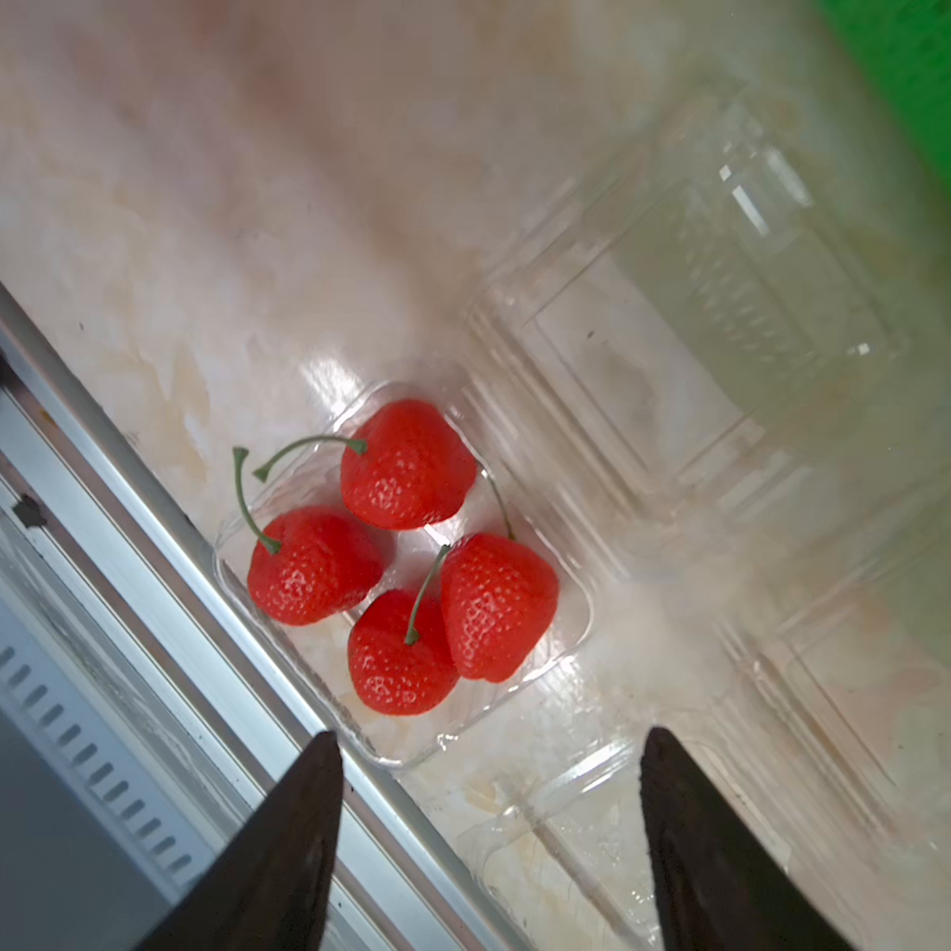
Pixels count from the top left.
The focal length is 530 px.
(1) Question for the scene: gripper goes 30 mm ahead in its facing direction — is the small glossy red strawberry @ column 501, row 586 still beyond it?
A. Yes
B. No
Solution: A
(2) From the jaws, how far left or right is the small glossy red strawberry @ column 501, row 586?
Solution: 5 mm to the right
